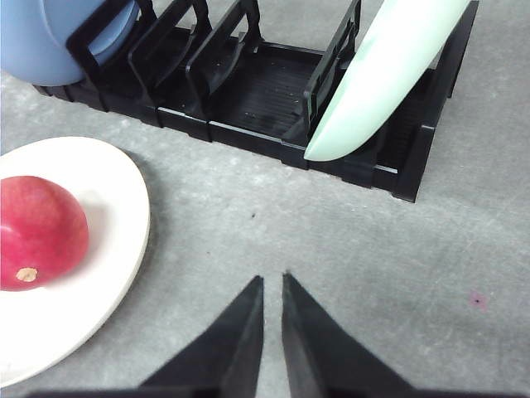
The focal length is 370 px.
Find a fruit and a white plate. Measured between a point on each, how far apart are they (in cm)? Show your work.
Fruit: at (43, 220), depth ≈ 23.5 cm
White plate: at (48, 319), depth ≈ 26.6 cm
Gap across the image ≈ 7.4 cm
Depth gap = 26.6 - 23.5 = 3.1 cm
Distance = √(gap across the image² + depth gap²) = √(7.4² + 3.1²) = 8.0 cm
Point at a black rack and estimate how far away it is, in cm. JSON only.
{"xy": [243, 91], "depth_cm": 34.6}
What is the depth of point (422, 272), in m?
0.243
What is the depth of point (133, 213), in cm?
29.9
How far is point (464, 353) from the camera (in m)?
0.216
